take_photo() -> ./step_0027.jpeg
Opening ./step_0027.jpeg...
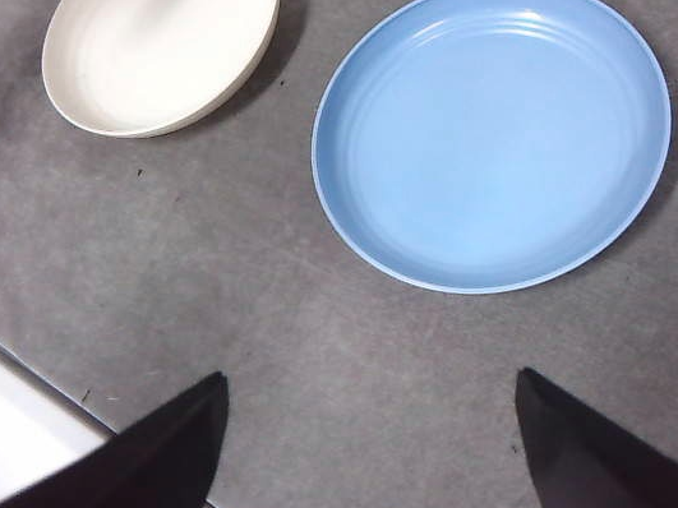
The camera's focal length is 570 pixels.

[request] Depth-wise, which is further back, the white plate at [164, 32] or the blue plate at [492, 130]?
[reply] The white plate
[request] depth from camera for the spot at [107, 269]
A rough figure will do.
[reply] 407 mm
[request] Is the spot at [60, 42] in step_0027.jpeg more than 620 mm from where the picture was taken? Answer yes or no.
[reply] No
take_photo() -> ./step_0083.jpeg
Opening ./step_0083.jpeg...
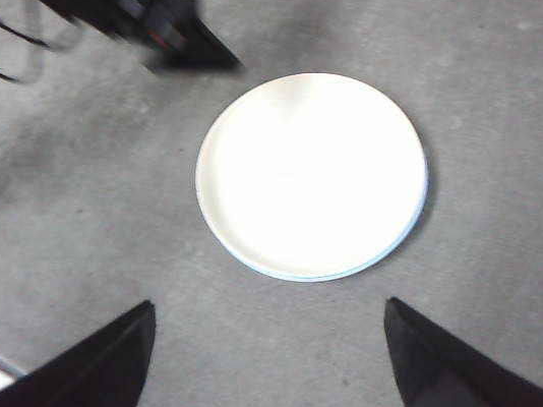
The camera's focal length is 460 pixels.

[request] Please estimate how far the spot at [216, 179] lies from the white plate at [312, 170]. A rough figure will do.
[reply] 95 mm
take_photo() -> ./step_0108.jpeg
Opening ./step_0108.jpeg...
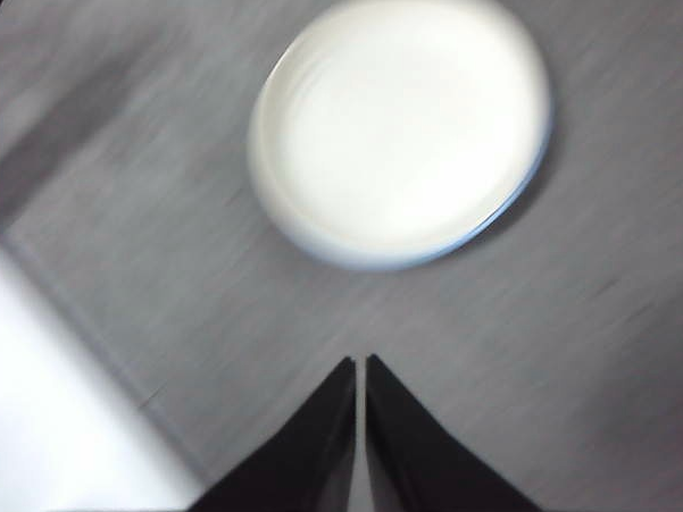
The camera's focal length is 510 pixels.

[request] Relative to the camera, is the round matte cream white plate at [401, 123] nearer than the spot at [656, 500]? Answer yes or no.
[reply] No
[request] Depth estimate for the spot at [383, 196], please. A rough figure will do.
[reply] 369 mm
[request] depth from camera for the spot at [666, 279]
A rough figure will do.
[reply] 307 mm
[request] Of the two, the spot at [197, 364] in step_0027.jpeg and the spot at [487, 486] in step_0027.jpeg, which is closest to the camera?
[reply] The spot at [487, 486] in step_0027.jpeg
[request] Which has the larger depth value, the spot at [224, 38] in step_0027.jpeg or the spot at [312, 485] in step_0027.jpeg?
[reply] The spot at [224, 38] in step_0027.jpeg
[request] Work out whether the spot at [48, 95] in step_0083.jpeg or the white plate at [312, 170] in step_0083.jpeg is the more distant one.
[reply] The spot at [48, 95] in step_0083.jpeg
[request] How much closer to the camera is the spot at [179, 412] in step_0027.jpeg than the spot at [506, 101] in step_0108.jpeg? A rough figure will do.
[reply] 260 mm
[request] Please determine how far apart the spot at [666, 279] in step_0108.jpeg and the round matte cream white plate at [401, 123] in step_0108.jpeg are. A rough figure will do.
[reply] 207 mm
